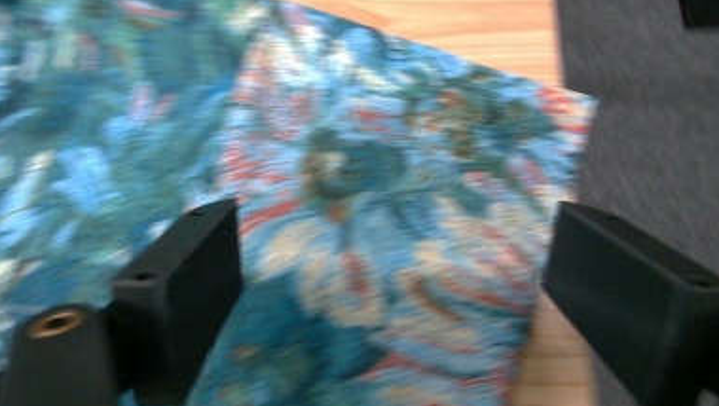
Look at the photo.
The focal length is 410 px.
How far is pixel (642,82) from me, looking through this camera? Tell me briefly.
The distance from the camera to pixel (642,82) is 0.804 m.
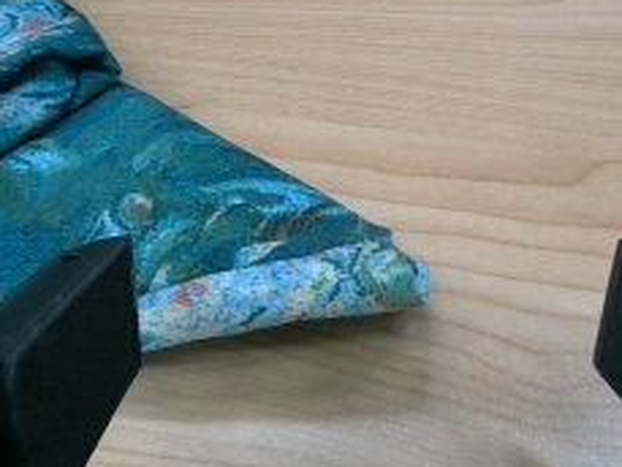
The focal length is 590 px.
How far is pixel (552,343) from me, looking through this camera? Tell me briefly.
The distance from the camera to pixel (552,343) is 0.130 m.
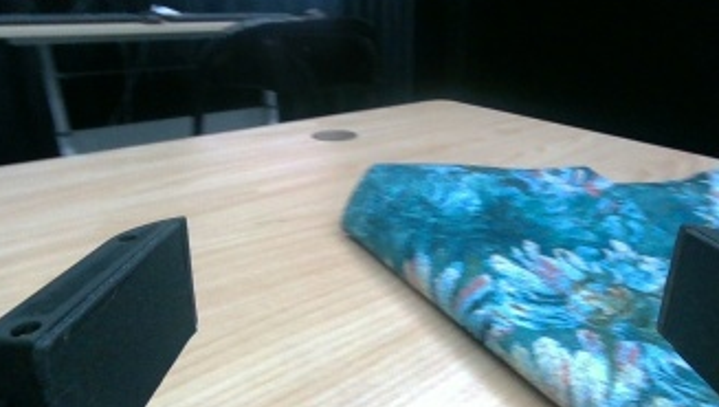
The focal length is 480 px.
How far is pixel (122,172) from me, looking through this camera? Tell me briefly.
The distance from the camera to pixel (122,172) is 0.417 m.
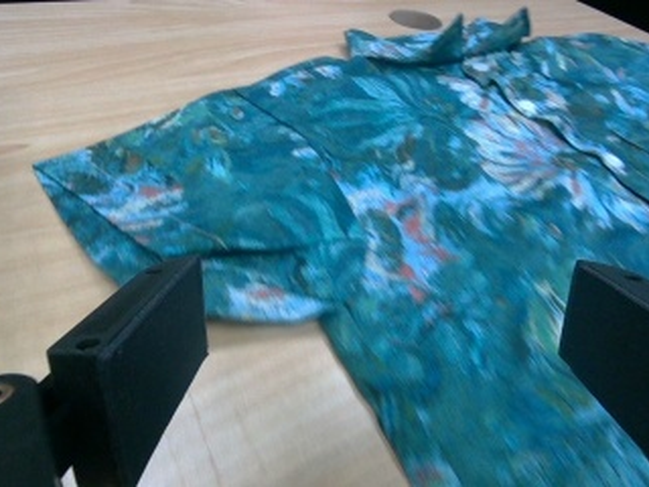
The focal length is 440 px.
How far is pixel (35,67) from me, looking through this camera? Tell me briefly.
The distance from the camera to pixel (35,67) is 0.273 m.
